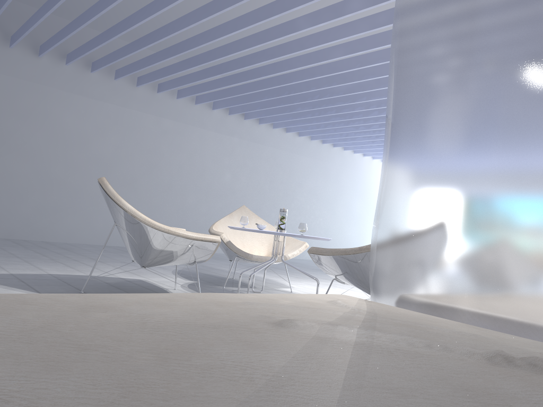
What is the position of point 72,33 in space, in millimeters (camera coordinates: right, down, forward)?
(-2232, -1910, 5285)

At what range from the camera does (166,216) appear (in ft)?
25.0

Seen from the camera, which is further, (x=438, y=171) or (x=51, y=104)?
(x=51, y=104)

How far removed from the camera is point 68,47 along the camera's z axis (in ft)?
21.4

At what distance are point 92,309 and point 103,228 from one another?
6.61 meters

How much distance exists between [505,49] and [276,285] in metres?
3.70

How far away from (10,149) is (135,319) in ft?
20.9

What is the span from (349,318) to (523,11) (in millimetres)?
935

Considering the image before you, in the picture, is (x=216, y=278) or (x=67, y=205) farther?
(x=67, y=205)

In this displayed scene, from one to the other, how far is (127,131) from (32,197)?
1.66 metres

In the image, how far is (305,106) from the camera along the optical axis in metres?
7.38

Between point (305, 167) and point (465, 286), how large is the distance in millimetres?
8462

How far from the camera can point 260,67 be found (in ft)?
19.9

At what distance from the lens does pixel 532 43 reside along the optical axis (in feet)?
3.87

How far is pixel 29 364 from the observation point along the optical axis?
459 millimetres

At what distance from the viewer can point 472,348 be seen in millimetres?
693

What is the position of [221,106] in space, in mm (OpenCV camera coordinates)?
(-833, -1634, 7899)

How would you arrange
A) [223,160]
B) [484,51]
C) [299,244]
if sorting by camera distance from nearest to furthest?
[484,51] < [299,244] < [223,160]

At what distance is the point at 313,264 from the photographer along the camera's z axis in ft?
27.6

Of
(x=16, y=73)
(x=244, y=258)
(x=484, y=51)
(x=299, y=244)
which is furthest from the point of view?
(x=16, y=73)

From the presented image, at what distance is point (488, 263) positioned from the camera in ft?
3.94

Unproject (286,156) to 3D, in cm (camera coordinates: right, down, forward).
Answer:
(29, -94, 928)

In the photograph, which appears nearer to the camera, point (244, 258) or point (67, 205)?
point (244, 258)
